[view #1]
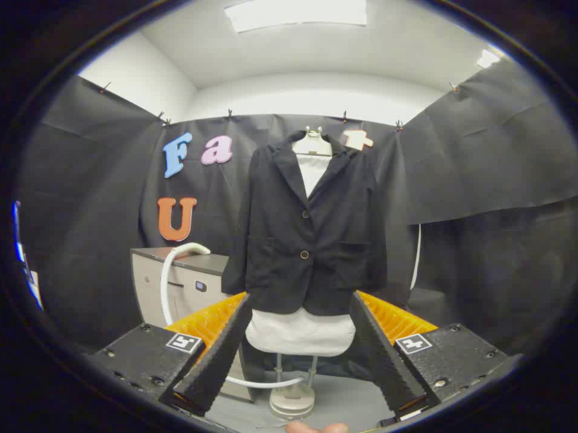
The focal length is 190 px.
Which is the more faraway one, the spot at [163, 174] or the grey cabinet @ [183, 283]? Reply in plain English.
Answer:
The spot at [163, 174] sits farther back.
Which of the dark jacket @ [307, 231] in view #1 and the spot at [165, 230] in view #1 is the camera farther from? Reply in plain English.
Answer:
The spot at [165, 230] in view #1, I'd say.
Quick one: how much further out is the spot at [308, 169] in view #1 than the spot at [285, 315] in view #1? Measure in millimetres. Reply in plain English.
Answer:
The spot at [308, 169] in view #1 sits 119 mm further back.
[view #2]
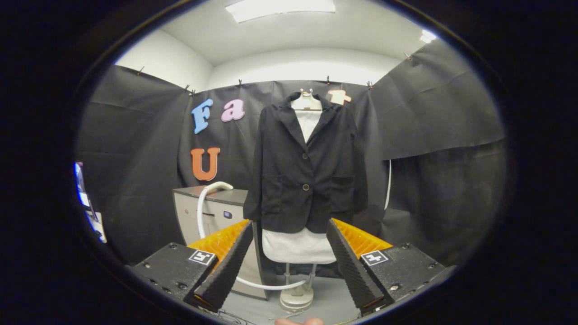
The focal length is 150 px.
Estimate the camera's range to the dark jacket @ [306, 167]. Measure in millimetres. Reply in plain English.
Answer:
Around 513 mm.
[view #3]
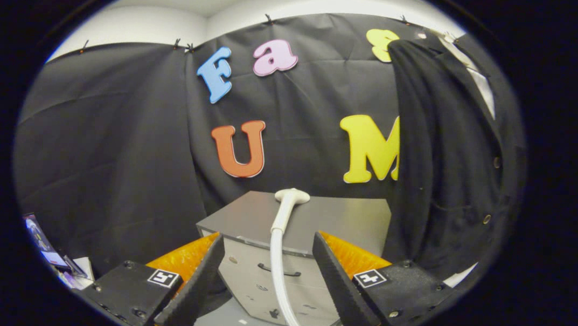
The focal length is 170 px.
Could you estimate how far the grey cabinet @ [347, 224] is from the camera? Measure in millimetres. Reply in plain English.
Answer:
Looks like 380 mm.
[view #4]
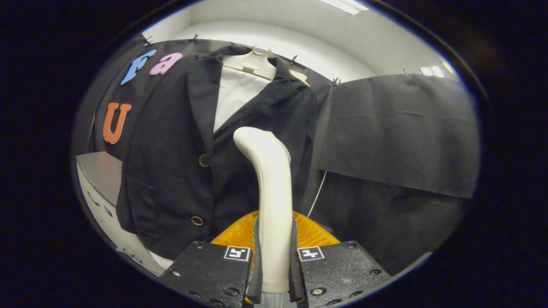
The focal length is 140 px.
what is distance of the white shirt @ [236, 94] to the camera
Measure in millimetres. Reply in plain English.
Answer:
It's about 223 mm away.
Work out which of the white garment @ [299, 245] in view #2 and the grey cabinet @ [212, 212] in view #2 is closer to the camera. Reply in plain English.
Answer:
The white garment.
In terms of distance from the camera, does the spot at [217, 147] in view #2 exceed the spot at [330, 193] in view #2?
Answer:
Yep.
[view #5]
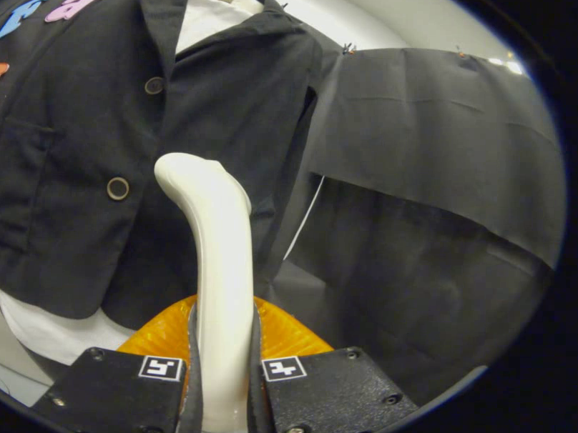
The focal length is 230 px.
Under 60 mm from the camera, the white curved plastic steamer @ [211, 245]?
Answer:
Nope.
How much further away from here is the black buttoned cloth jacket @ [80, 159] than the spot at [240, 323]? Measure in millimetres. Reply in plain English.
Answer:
Estimated 35 mm.
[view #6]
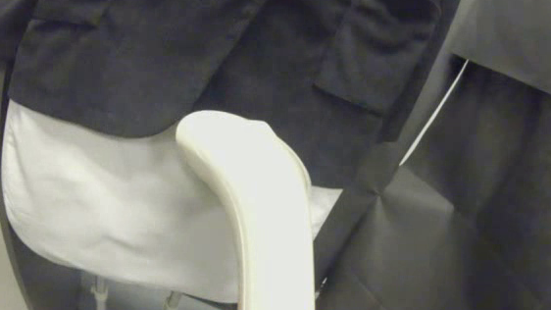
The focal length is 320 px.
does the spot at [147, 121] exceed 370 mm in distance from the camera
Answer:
Nope.
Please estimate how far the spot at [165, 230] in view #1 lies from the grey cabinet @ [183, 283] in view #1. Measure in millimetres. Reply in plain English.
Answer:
660 mm
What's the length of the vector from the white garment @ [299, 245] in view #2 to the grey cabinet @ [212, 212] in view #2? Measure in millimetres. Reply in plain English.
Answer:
That's roughly 403 mm.
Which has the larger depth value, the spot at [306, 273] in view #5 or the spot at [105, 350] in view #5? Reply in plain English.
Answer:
The spot at [306, 273] in view #5 sits farther back.
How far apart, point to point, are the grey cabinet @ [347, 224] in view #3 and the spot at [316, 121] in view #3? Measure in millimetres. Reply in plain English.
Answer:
It comes to 471 mm.
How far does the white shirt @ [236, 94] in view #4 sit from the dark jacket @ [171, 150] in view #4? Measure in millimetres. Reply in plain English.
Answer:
Around 161 mm.
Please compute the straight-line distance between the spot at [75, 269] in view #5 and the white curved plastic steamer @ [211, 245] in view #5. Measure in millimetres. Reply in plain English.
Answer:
It comes to 178 mm.
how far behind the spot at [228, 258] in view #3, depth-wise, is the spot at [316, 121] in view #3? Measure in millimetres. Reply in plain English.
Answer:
The spot at [316, 121] in view #3 sits 291 mm further back.
